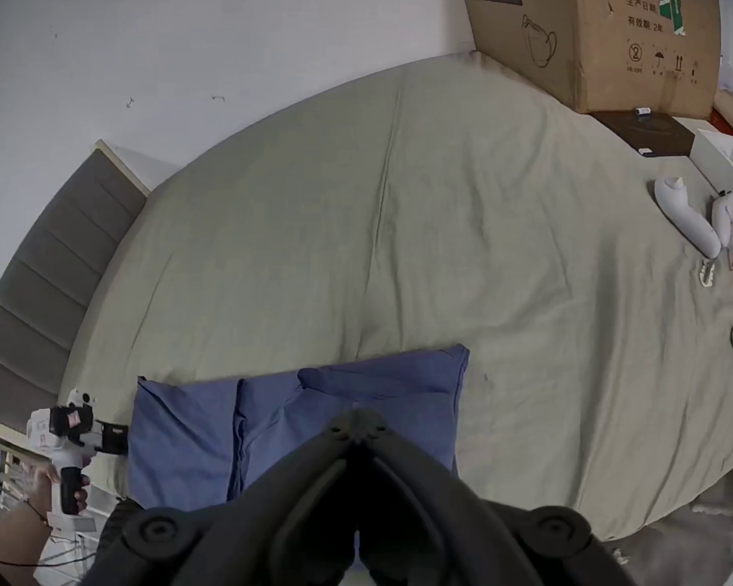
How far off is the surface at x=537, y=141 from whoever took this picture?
0.368 meters
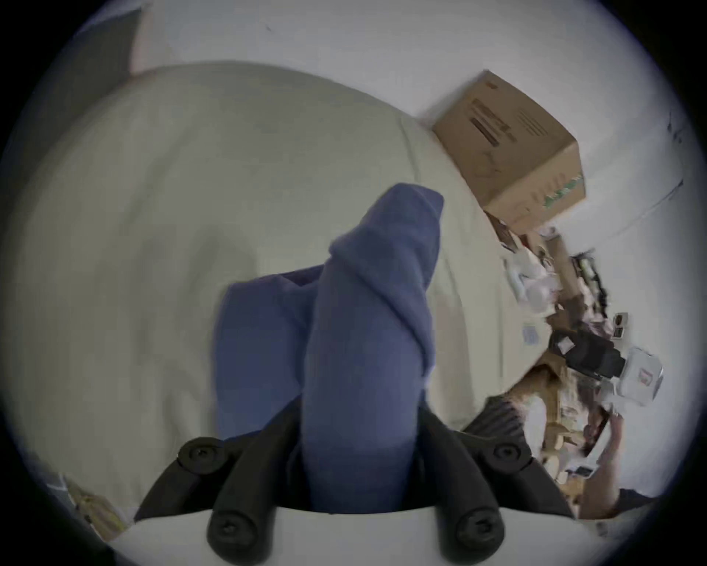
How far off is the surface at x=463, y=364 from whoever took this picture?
0.308 meters
